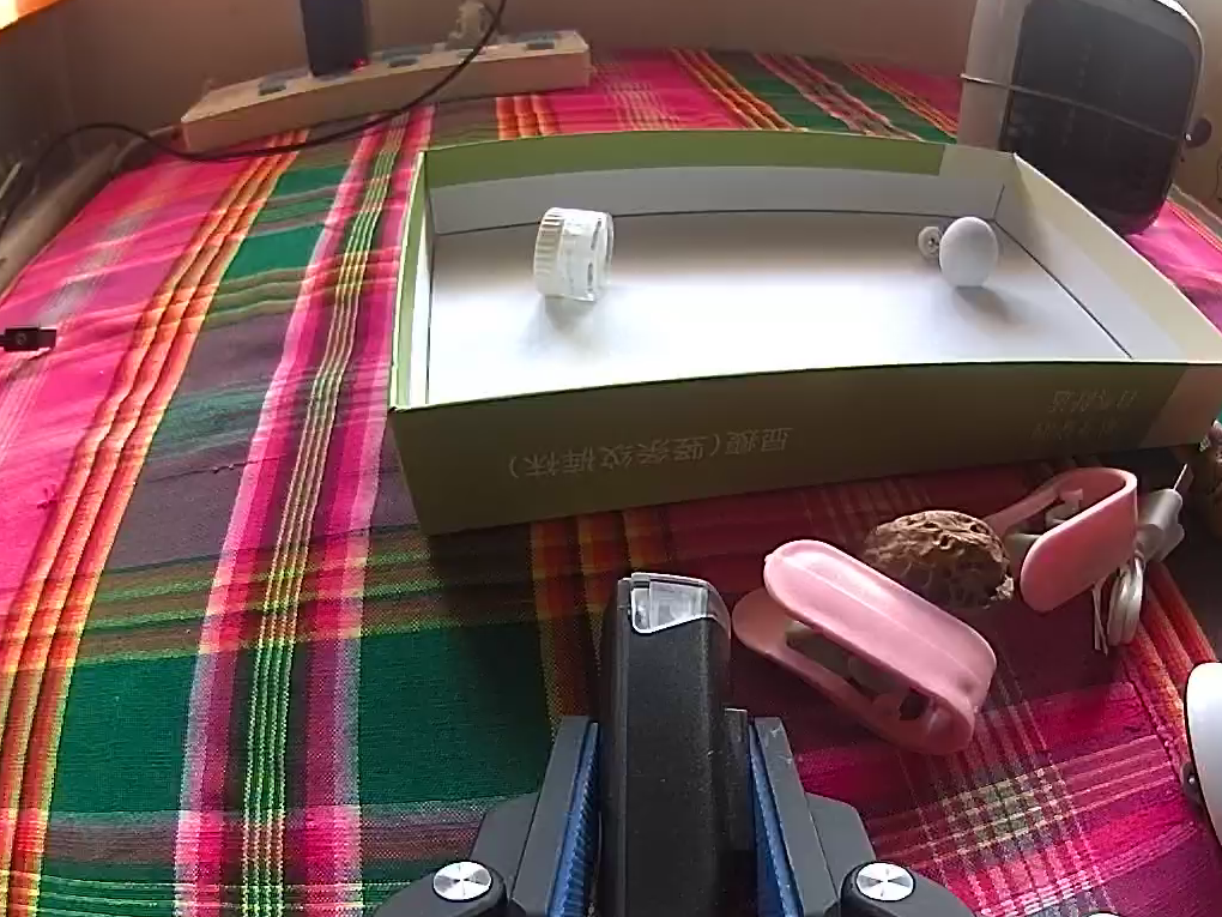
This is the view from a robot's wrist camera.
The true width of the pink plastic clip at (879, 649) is 1.0 in.
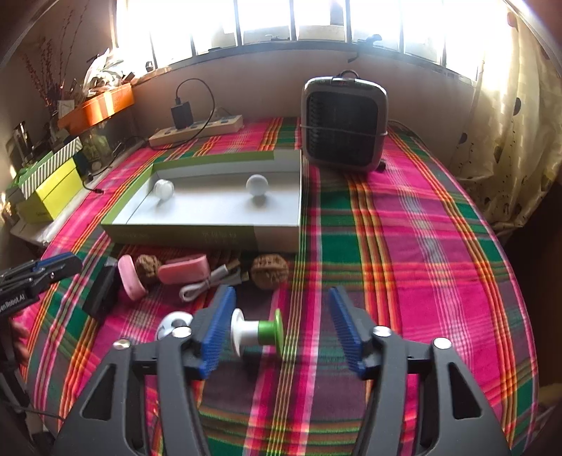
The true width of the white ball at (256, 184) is 1.0 in.
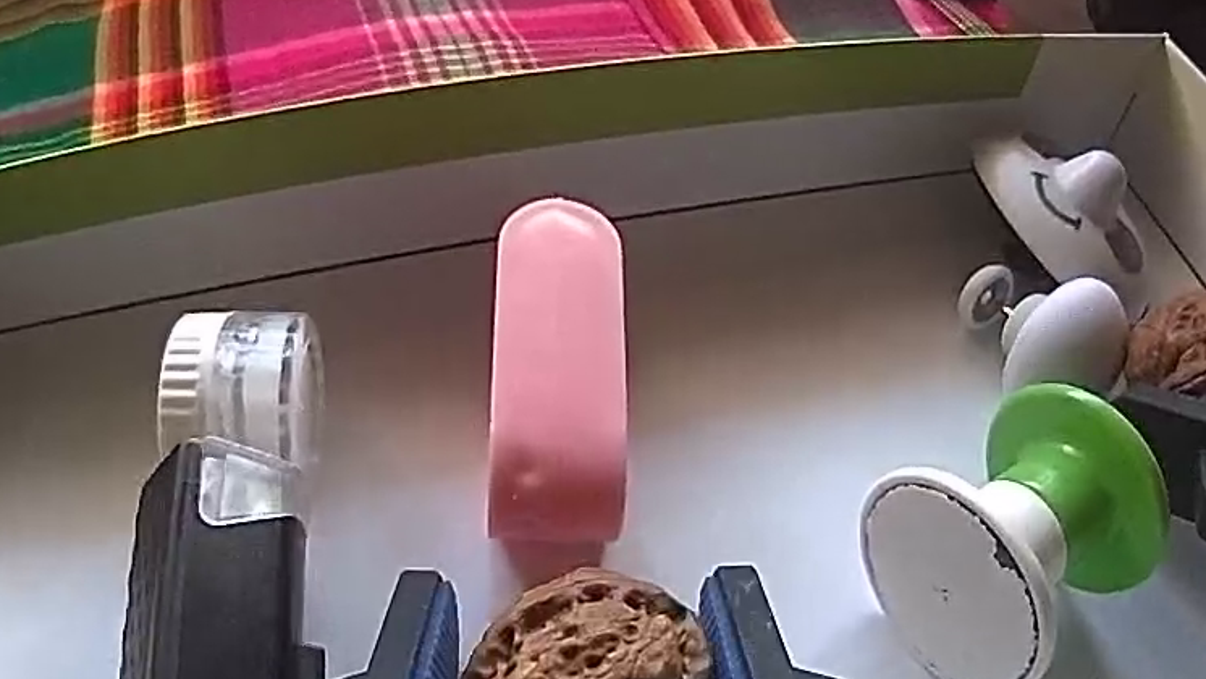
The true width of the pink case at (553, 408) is 0.7 in.
